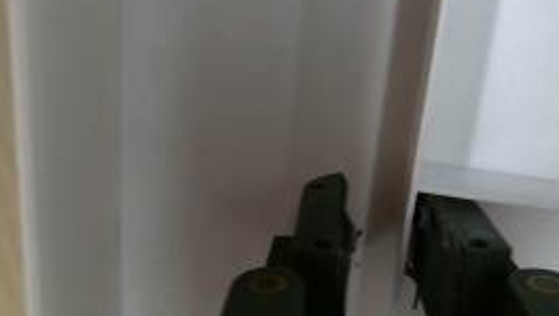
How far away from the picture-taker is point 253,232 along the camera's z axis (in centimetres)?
14.7

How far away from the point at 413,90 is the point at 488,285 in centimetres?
7.3

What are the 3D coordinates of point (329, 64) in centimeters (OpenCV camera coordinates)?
(1.4, -2.6, 13.3)

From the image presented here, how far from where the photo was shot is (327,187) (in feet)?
0.323

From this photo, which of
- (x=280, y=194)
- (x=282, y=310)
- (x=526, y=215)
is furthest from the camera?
(x=280, y=194)

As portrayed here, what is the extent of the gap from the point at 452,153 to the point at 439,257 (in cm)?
5.9

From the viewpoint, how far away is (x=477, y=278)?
68mm

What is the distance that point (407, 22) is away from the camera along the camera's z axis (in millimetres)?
126

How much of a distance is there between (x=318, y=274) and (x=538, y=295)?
34mm

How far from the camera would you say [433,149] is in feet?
0.426

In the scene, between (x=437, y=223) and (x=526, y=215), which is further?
(x=526, y=215)

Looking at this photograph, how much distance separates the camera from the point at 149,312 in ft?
0.527

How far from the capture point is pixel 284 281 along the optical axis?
0.069 metres

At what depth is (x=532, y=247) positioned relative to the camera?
0.123 meters

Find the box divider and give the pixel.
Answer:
[403,149]

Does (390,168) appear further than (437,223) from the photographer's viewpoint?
Yes

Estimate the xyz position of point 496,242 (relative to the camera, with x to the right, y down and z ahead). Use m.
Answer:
(0.035, 0.014, 0.070)
